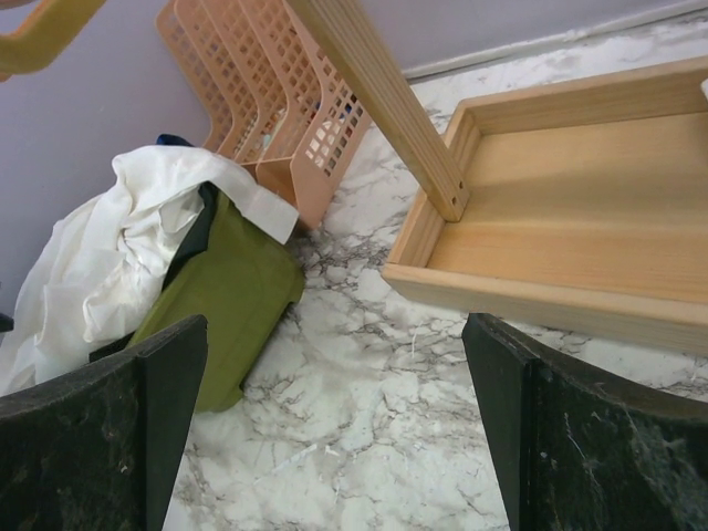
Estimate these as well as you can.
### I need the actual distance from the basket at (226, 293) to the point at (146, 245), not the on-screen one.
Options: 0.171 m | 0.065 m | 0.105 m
0.105 m

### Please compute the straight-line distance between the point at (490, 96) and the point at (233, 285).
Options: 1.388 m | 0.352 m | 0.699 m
0.352 m

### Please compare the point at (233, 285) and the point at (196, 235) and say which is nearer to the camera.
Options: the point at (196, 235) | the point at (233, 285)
the point at (196, 235)

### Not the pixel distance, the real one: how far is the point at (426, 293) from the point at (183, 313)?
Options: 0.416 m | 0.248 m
0.248 m

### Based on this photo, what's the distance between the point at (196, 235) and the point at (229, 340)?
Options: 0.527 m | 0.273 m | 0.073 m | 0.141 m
0.141 m

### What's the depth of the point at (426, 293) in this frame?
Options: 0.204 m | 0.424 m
0.424 m

